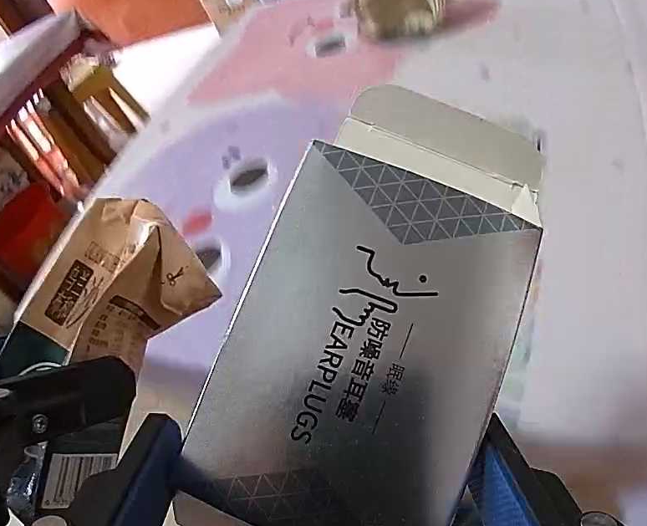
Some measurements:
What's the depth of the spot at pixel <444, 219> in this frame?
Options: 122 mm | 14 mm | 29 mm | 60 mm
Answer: 122 mm
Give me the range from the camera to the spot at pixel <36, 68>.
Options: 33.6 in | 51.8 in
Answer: 51.8 in
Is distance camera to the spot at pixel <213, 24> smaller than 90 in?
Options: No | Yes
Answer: No
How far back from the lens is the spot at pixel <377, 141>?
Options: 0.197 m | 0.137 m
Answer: 0.137 m
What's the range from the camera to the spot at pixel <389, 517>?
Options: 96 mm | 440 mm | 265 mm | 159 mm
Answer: 96 mm
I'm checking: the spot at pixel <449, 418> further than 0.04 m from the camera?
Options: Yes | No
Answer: Yes
